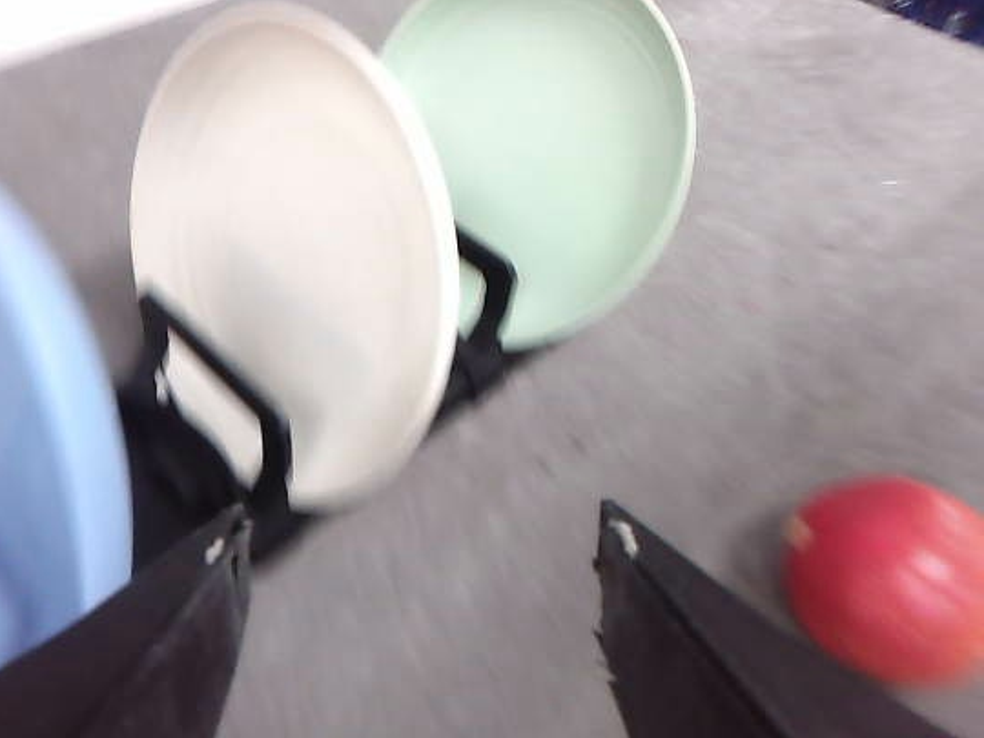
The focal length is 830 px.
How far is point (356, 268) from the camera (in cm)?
36.0
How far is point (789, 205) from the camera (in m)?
0.579
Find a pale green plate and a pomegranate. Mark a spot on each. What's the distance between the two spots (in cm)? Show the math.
Pale green plate: pixel (543, 71), depth ≈ 45.4 cm
Pomegranate: pixel (884, 558), depth ≈ 31.8 cm
Offset in the image plane ≈ 25.4 cm
Depth offset = 45.4 - 31.8 = 13.6 cm
Distance = sqrt(offset in the image plane^2 + depth offset^2) = sqrt(25.4^2 + 13.6^2) = 28.8 cm
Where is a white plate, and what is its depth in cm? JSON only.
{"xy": [294, 223], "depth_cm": 38.0}
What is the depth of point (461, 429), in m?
0.436
